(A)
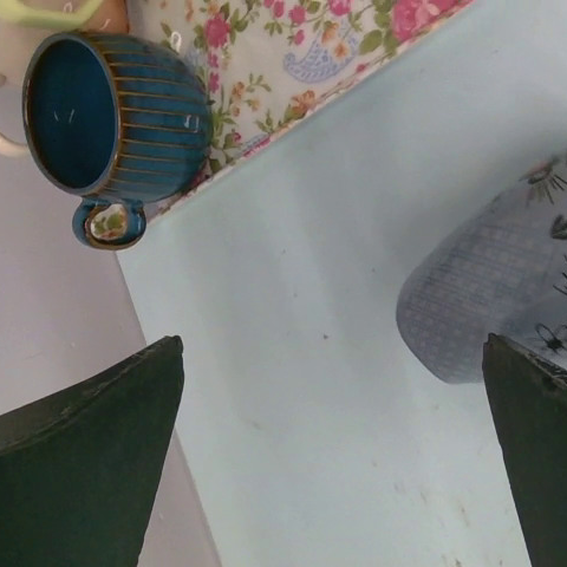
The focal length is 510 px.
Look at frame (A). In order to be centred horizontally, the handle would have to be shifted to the right.
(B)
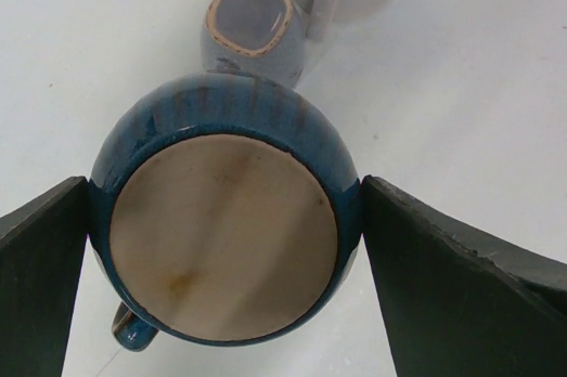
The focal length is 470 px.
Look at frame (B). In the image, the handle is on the left.
